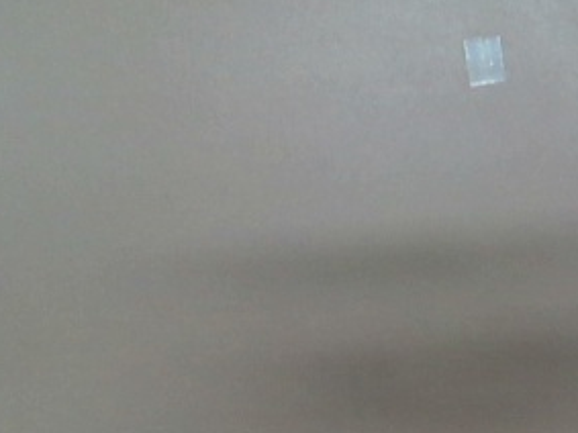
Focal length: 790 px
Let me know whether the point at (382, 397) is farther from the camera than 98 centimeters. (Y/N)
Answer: N
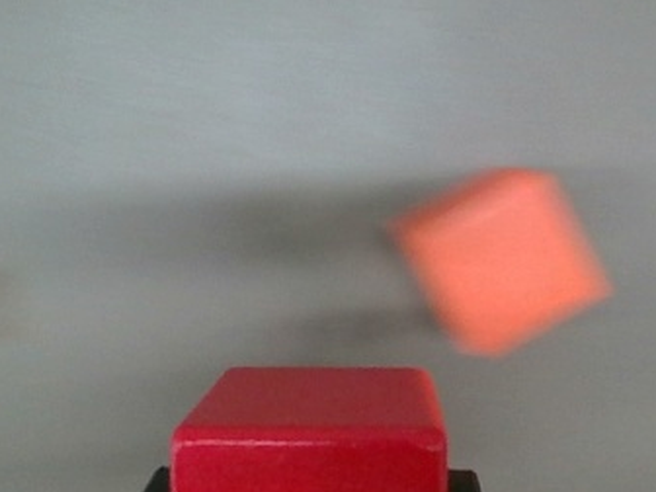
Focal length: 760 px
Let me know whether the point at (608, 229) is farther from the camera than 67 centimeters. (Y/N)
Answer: N
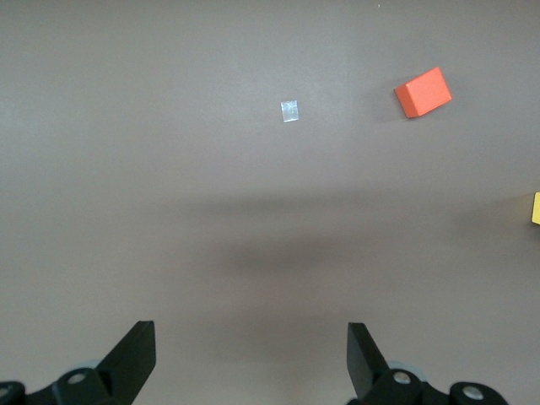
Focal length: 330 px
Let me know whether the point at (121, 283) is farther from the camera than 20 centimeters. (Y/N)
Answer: Y
